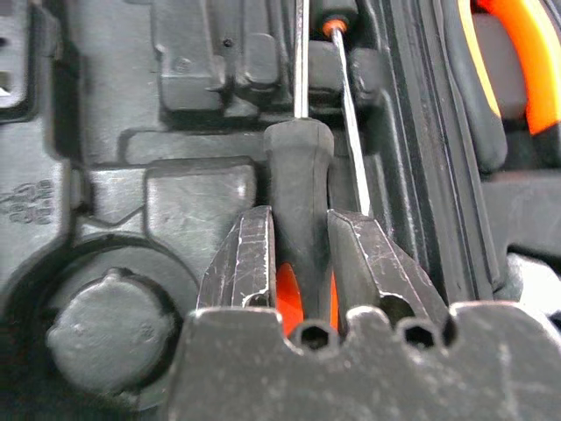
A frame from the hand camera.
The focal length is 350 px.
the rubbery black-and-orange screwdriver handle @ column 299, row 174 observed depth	10 centimeters
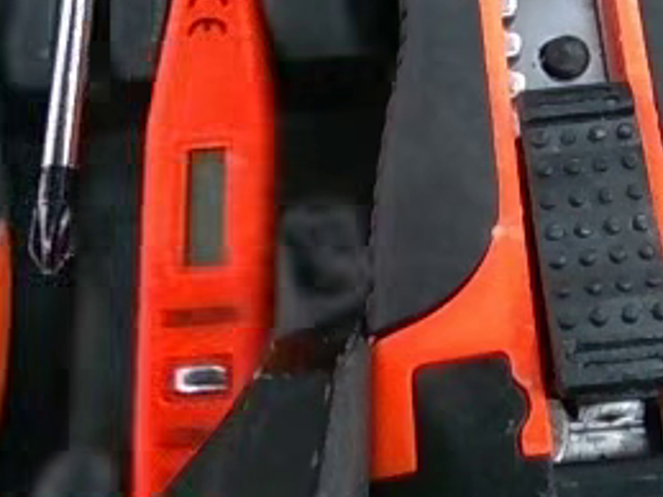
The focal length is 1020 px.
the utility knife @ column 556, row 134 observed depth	10 centimeters
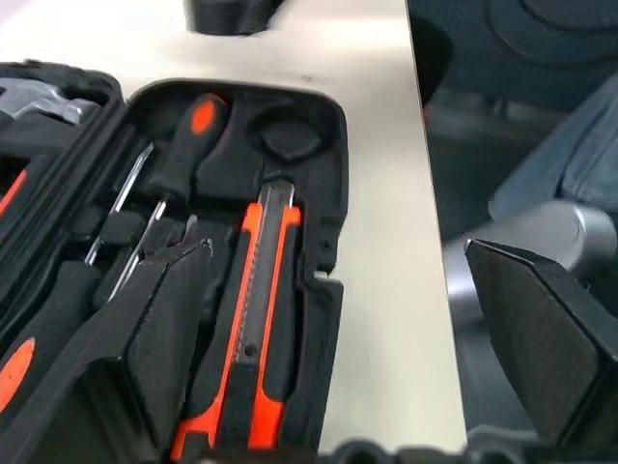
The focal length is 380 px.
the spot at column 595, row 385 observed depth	6 centimeters
